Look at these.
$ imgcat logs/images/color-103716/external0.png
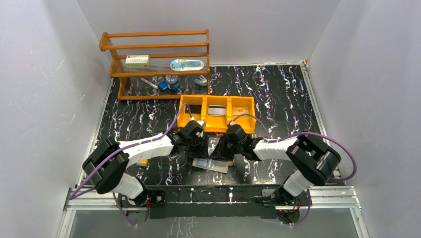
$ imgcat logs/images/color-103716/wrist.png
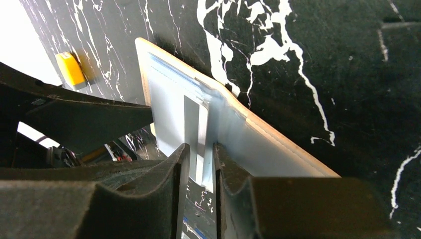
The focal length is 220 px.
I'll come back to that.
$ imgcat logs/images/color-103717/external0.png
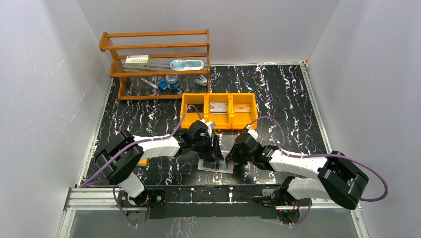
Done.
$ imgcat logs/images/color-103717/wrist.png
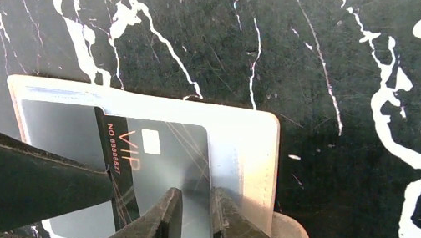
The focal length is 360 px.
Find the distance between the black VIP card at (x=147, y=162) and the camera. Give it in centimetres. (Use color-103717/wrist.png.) 16.3 cm
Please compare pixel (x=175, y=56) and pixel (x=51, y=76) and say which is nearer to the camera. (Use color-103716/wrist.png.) pixel (x=175, y=56)
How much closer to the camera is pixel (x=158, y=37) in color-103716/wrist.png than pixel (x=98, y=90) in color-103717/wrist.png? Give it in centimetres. 3.1 cm
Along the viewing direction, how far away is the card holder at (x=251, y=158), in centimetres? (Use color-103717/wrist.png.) 13.6 cm
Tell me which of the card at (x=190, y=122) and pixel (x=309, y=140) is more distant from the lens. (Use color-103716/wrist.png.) the card at (x=190, y=122)
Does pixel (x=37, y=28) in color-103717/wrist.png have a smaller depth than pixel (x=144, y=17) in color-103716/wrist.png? no
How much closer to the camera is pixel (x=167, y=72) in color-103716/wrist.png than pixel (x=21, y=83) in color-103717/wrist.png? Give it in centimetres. 6.2 cm
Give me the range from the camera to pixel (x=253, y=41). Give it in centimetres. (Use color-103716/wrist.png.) 9.4 cm
